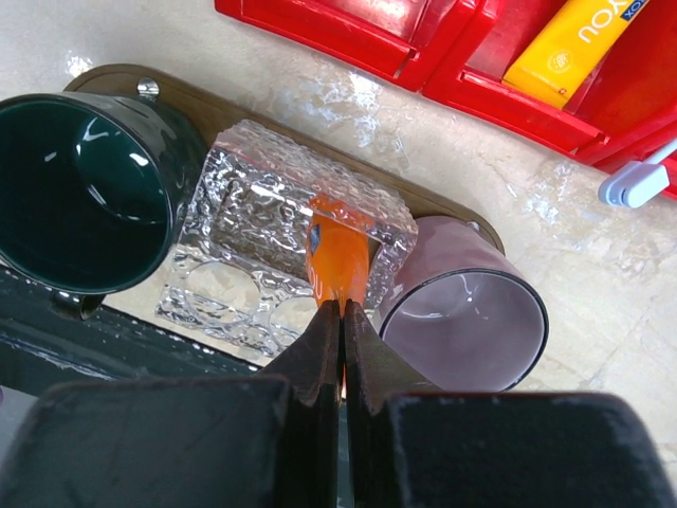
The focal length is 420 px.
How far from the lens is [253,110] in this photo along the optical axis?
269mm

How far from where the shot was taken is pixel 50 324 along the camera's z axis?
1.073 feet

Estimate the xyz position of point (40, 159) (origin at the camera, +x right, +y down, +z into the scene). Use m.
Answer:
(-0.155, -0.051, 0.208)

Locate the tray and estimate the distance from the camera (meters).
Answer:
[114, 77], 0.234 meters

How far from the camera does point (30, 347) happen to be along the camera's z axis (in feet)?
1.091

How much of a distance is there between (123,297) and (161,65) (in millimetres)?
176

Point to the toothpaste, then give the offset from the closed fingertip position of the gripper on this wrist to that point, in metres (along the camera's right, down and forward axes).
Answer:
(336, 254), offset (-0.002, -0.020, 0.007)

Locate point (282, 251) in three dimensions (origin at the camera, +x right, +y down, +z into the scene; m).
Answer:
(-0.030, -0.004, 0.197)

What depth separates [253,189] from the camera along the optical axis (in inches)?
7.21

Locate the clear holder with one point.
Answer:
(264, 202)

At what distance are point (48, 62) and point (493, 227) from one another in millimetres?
314

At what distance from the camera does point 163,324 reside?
1.098 ft

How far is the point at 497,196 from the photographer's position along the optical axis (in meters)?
0.301

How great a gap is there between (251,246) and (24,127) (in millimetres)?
111

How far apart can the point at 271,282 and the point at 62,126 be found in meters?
0.133

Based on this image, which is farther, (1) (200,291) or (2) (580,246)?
(2) (580,246)

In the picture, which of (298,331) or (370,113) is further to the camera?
(370,113)

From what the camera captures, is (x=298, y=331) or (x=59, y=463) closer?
(x=59, y=463)

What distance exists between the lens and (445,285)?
0.964 feet

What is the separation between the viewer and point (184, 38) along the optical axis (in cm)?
25.0
